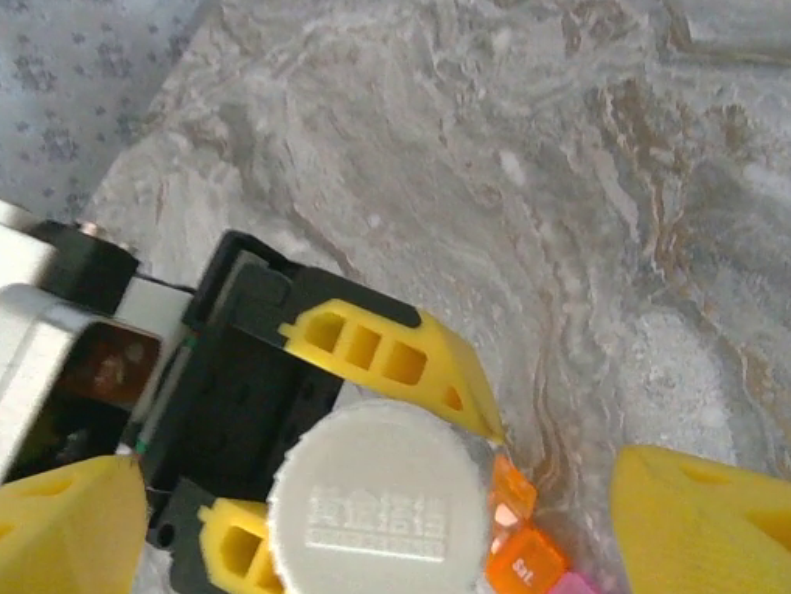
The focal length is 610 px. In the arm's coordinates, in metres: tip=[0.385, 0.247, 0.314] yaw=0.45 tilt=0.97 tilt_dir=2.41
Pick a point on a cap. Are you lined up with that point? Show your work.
Cap: pixel (376, 501)
Going straight down, the gripper lands at: (431, 484)
Error right in the picture ≈ -0.010 m
Error up in the picture ≈ -0.003 m
Picture right, in the arm's axes = (cos(yaw), sin(yaw)) = (cos(0.45), sin(0.45)) = (0.900, 0.435)
Picture up, in the arm's axes = (-sin(yaw), cos(yaw)) = (-0.435, 0.900)
Move = error right × picture right + error up × picture up = -0.010 × (0.900, 0.435) + (-0.003) × (-0.435, 0.900) = (-0.008, -0.007) m
Goal = tip + move = (0.385, 0.247) + (-0.008, -0.007) = (0.377, 0.240) m
Distance to move = √((-0.008)² + (-0.007)²) = 0.011 m
Lined up (within 0.02 m)? 0.011 < 0.02, so yes
